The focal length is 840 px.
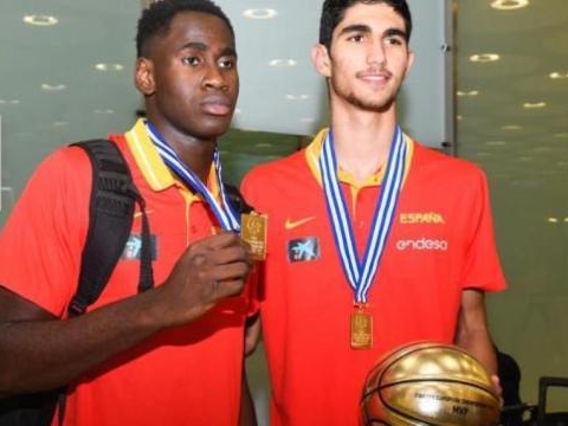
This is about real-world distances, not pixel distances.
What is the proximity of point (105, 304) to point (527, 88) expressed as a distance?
5.53 meters

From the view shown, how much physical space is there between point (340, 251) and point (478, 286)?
52 cm

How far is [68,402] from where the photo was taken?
226cm

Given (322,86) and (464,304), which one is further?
(322,86)

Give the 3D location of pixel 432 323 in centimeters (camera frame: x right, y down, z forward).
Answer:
(52, 39, 293)

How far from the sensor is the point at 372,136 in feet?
10.3

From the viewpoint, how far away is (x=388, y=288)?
2942mm

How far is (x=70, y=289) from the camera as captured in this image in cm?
213

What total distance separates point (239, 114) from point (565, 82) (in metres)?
3.15

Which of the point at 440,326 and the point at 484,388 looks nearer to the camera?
the point at 484,388

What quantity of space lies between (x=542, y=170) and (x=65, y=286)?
556cm

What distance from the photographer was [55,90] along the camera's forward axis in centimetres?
450

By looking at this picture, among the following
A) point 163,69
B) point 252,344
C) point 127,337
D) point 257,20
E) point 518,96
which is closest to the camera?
point 127,337

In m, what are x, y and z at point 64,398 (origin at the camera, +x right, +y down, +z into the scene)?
(-0.59, 0.50, 2.25)

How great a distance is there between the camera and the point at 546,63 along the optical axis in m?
6.95

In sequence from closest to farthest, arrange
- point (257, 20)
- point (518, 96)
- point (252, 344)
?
point (252, 344) → point (257, 20) → point (518, 96)

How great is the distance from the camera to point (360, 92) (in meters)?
3.03

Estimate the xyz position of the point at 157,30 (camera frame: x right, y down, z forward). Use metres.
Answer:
(-0.37, -0.53, 2.44)

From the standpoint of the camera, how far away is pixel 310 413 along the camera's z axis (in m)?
2.97

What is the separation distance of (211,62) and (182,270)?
0.71 metres

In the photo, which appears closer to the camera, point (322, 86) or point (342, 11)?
point (342, 11)

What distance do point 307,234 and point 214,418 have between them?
2.94ft

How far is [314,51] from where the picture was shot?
3.26 metres
